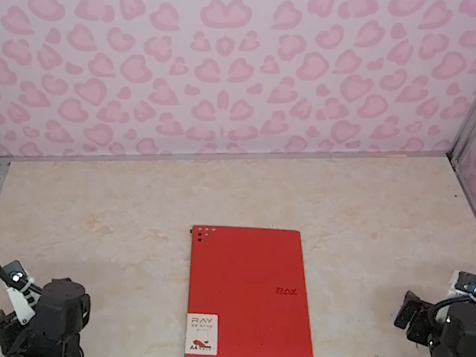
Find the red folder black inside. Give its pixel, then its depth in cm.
(248, 305), 96.3 cm
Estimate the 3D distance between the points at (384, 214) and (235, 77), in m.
0.465
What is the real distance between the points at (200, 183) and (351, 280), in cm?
41.4
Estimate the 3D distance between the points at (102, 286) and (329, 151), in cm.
67.0
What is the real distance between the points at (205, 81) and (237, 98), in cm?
8.8
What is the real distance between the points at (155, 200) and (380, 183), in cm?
54.8
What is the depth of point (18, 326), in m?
0.733
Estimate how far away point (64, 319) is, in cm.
64.4
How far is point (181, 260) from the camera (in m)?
1.043
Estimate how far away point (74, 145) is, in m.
1.242
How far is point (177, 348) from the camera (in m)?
0.918
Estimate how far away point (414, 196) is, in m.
1.157
